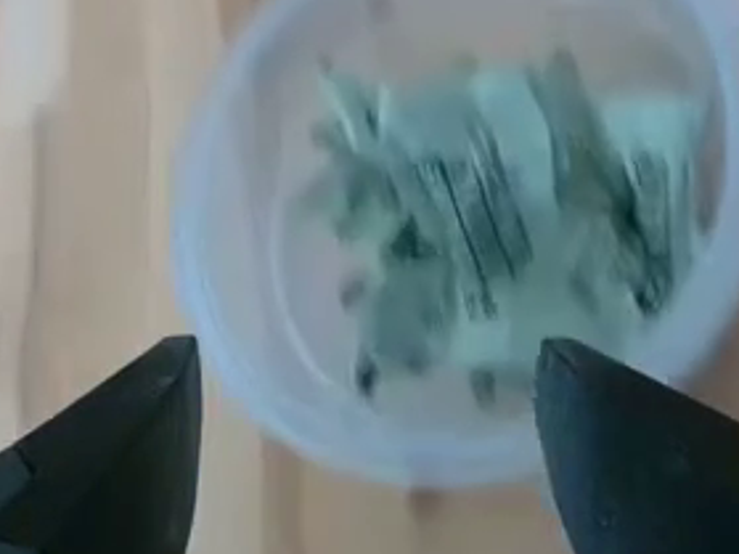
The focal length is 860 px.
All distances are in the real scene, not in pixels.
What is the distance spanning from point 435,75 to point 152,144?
5.72 inches

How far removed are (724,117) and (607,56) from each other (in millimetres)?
37

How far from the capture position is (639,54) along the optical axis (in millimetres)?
154

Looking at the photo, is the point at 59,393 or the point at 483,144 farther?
the point at 59,393

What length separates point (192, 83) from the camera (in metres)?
0.29

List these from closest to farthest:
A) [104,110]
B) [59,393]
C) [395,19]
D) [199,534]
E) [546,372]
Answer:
1. [546,372]
2. [395,19]
3. [199,534]
4. [59,393]
5. [104,110]

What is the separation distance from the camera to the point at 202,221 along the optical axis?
0.17 m

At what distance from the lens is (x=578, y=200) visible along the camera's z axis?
14.9cm

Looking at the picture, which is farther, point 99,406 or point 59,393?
point 59,393

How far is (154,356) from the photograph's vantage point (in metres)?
0.10

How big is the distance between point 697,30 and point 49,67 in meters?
0.27

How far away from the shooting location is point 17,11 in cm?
34.8

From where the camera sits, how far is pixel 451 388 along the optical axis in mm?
170

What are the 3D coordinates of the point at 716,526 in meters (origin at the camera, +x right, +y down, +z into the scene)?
(0.028, 0.020, 0.073)

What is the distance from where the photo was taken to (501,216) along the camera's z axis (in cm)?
15.2

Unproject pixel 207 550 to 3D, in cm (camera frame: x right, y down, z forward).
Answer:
(-4.6, 7.7, 24.4)

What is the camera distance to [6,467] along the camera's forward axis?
0.227 ft

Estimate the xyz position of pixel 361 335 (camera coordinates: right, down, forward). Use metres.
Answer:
(-0.002, 0.012, 0.178)

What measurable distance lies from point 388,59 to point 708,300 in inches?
3.25

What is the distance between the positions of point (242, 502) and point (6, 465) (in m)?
0.18

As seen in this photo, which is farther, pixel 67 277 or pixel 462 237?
pixel 67 277

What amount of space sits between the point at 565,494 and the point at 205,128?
103 mm

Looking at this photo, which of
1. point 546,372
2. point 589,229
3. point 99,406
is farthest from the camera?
point 589,229
